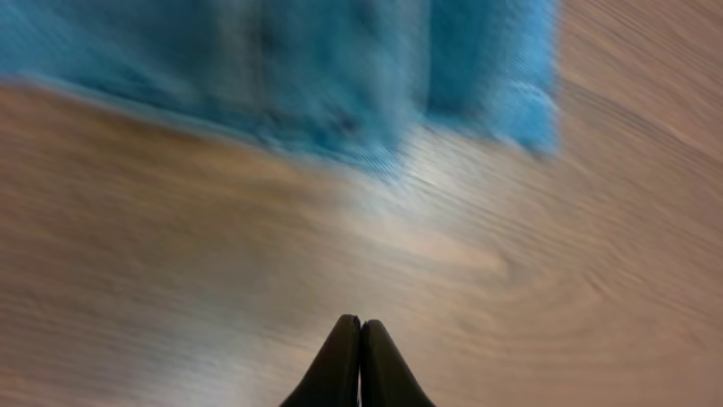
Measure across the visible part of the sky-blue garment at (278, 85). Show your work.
True span ≈ 20.4 cm
Edges: (54, 85), (552, 85)
Span in the image = 552 - 54 = 498 px
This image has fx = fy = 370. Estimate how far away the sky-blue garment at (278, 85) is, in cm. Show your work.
Depth = focal length × true span / span in the image = 370 × 20.4 / 498 = 15.2 cm
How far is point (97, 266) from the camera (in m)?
0.15
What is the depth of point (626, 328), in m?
0.20
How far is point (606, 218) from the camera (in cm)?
18.3
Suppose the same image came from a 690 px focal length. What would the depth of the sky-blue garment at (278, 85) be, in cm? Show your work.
Depth = focal length × true span / span in the image = 690 × 20.4 / 498 = 28.3 cm
